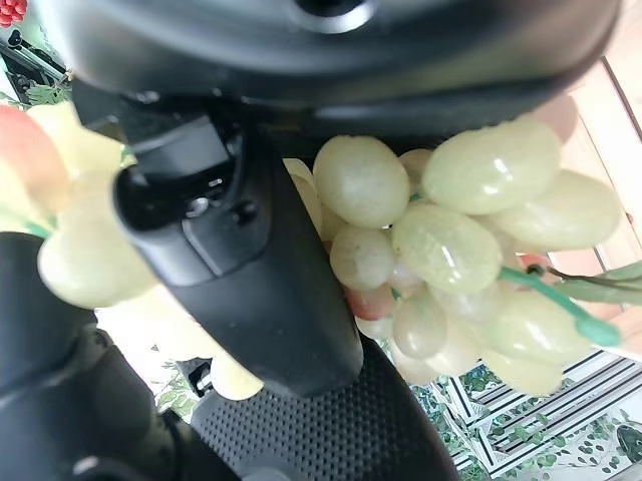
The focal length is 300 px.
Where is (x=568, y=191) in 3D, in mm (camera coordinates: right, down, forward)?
(59, -14, 71)

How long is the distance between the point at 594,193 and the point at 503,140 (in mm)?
28

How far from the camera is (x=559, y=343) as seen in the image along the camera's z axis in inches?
3.12

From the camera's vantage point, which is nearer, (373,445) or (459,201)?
(459,201)

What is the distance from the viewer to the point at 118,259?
2.88 inches

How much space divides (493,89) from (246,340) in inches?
2.75

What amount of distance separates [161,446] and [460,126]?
0.11 m

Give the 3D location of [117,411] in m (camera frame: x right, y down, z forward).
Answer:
(-0.051, 0.042, 0.078)

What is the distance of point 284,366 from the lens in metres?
0.08

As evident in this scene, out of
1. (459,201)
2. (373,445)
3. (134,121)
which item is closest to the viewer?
(134,121)

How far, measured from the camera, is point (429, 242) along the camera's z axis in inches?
3.02

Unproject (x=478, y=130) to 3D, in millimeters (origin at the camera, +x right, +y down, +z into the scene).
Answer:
(35, -26, 67)

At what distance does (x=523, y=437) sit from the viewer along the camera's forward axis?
878mm

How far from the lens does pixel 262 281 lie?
0.207 ft

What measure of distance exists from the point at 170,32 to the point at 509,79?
5.3 centimetres

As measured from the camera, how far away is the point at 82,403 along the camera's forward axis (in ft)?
0.24

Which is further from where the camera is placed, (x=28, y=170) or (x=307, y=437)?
(x=307, y=437)

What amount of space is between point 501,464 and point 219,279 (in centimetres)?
114.4

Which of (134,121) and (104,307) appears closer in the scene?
(134,121)

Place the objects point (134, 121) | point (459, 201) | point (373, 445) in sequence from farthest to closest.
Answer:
point (373, 445) > point (459, 201) > point (134, 121)

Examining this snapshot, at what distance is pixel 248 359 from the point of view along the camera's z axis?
0.241 ft

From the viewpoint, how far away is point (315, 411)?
0.13m

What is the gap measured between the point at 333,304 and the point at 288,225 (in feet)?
0.08
